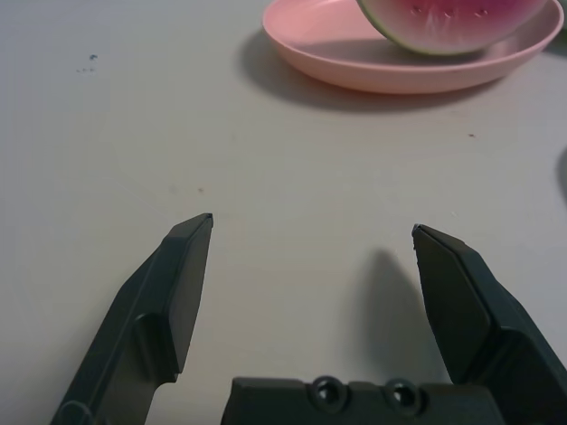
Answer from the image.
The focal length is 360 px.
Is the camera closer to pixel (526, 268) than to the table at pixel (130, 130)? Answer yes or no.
Yes.
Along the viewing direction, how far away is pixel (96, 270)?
Roughly 6.0 inches.
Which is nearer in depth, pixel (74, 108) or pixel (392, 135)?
Pixel (392, 135).
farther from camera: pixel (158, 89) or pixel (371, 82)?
Pixel (158, 89).
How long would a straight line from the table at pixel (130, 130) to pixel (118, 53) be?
Roughly 5.1 inches.
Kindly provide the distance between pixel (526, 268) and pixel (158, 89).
Roughly 9.7 inches.
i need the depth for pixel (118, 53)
Roughly 12.1 inches.
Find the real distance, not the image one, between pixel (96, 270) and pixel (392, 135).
Roughly 6.2 inches.
